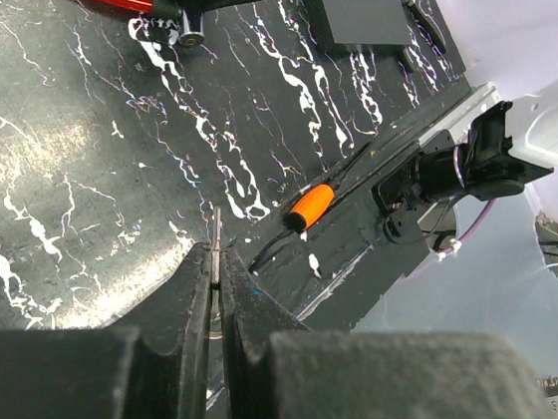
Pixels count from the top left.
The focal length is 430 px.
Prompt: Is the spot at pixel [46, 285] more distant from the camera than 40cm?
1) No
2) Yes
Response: 1)

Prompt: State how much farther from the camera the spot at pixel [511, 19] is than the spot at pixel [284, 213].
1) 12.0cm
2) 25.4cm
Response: 2)

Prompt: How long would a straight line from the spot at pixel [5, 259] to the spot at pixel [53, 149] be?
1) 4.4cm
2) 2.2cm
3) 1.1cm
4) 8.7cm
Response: 4)

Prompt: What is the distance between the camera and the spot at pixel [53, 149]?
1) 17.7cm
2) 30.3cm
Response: 2)

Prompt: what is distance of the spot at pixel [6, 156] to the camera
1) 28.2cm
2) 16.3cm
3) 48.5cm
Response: 1)

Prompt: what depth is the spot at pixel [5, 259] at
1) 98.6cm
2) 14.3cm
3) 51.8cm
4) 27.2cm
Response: 4)

